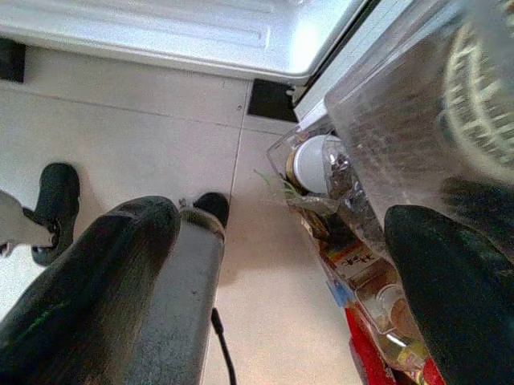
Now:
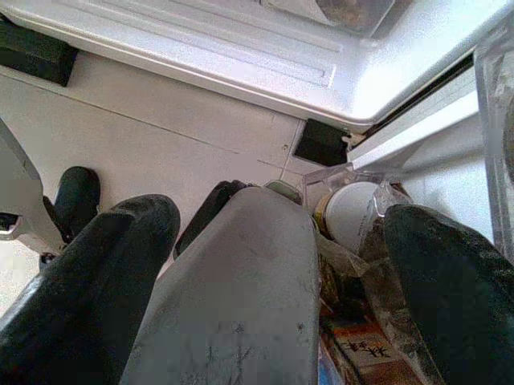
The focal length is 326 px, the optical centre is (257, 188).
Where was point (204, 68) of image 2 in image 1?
[151, 47]
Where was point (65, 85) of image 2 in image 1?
[21, 81]
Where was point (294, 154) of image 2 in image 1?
[248, 113]
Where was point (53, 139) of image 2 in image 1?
[23, 136]
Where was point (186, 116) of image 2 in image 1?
[145, 94]
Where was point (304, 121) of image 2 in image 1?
[252, 81]
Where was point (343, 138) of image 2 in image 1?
[287, 92]
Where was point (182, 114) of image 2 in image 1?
[140, 93]
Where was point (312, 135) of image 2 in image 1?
[260, 93]
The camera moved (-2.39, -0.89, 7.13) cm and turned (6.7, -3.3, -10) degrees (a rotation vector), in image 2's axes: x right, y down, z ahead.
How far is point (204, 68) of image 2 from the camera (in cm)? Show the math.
In image 1: (151, 47)
Lens distortion: small
Without the rotation = (151, 47) rotated by (-6.7, 3.3, 10) degrees = (197, 78)
Disparity in y = 78 − 68 = 10 px
Pixels from centre = 78 − 188 = -110 px
Depth = (focal length × move down − pixels from centre × move ahead) / disparity = (326 × (-0.89) − (-110) × 7.13) / 10 = (-290.14 − (-784.3)) / 10 = 494.16 / 10 = 49.4 cm
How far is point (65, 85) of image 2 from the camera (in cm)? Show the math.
In image 1: (21, 81)
Lens distortion: small
Without the rotation = (21, 81) rotated by (-6.7, 3.3, 10) degrees = (73, 90)
Disparity in x = 73 − 65 = 8 px, too small to triangulate
Estimated depth ≈ 57.2 cm
